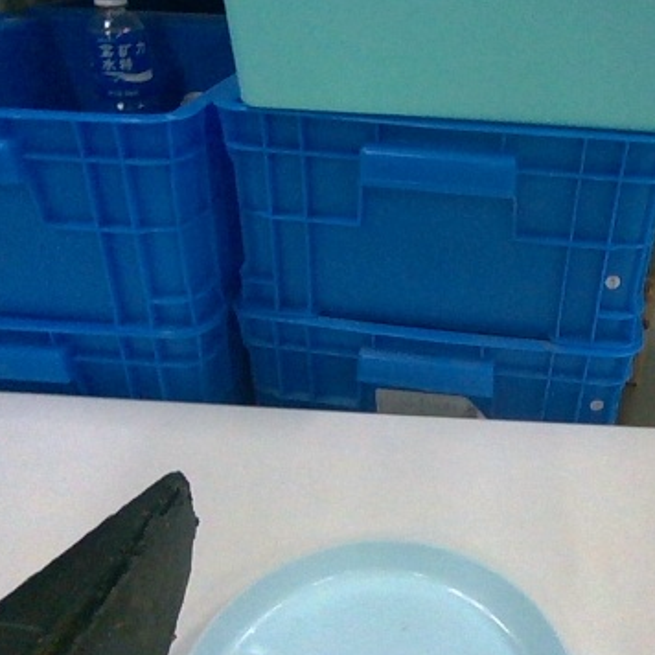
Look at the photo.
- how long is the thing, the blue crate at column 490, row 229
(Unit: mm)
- 294 mm
